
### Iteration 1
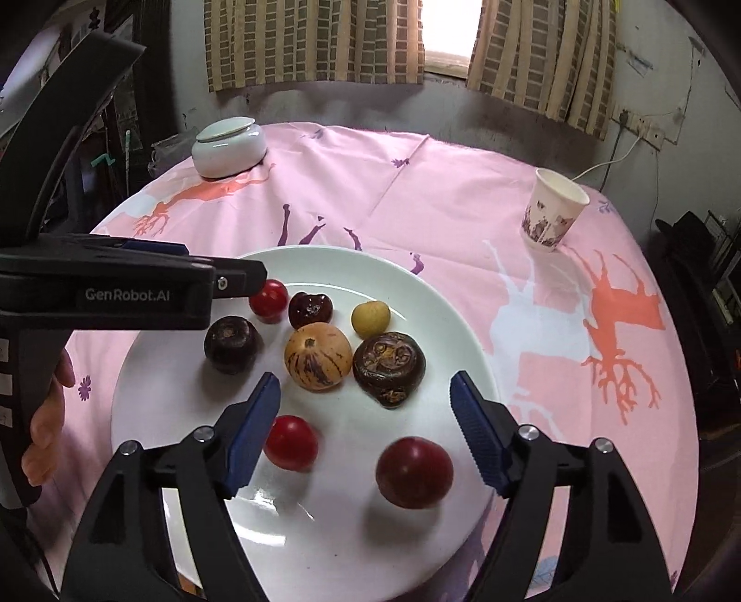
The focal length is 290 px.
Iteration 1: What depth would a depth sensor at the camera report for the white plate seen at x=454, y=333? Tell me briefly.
About 7.2 inches.

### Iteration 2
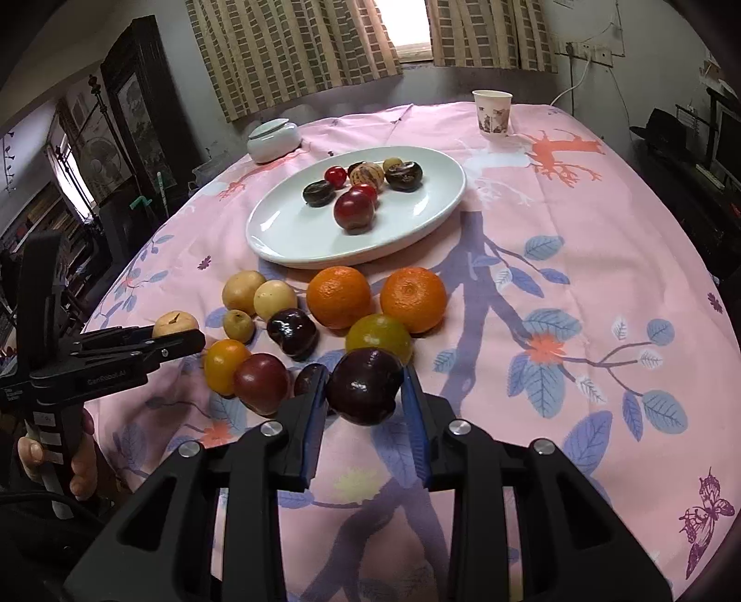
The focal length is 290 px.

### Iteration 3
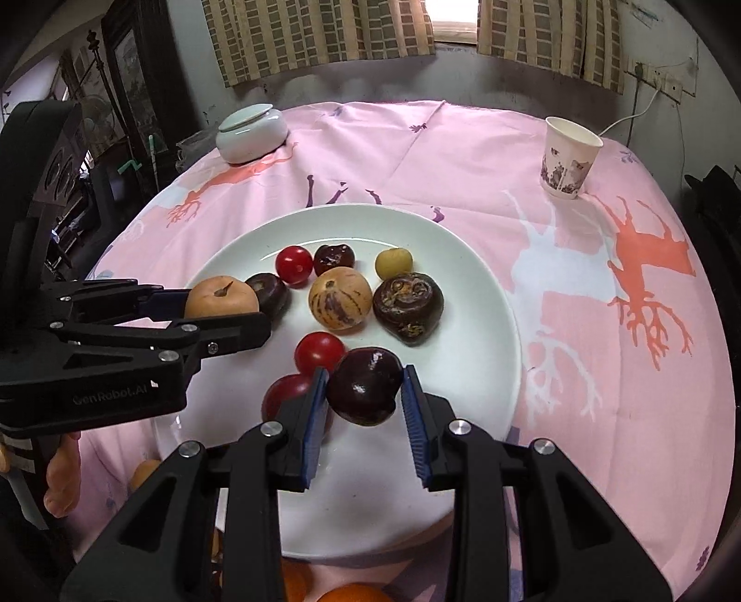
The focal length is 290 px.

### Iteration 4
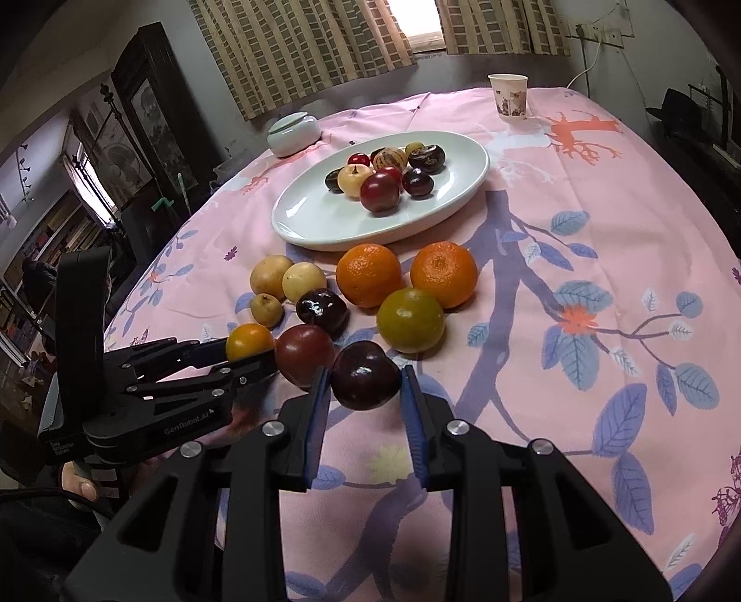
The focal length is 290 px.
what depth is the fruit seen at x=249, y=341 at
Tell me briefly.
About 7.4 inches from the camera.
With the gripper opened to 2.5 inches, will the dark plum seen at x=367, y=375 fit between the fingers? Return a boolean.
True
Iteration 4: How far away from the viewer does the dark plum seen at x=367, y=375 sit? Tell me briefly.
Looks like 4.4 inches.

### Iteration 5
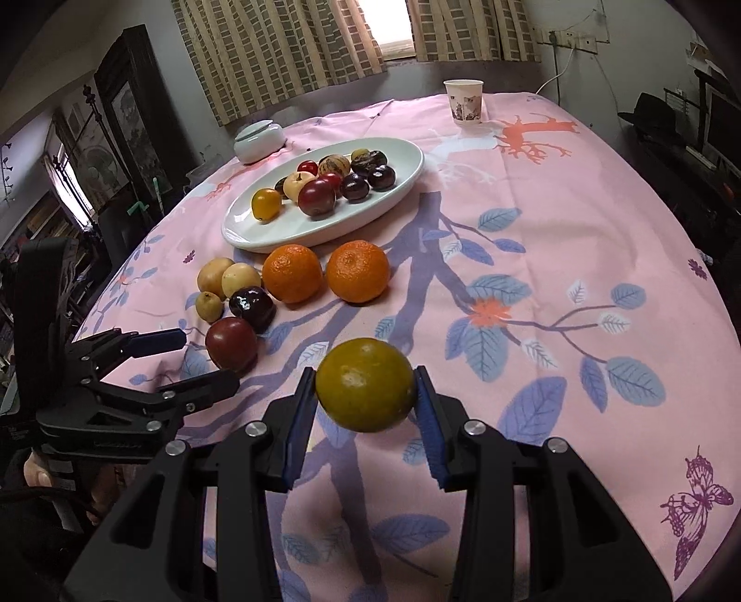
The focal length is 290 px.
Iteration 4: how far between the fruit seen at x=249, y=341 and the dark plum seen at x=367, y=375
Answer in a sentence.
My estimate is 4.4 inches.
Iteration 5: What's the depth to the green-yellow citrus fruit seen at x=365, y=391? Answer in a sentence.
Its depth is about 3.8 inches.
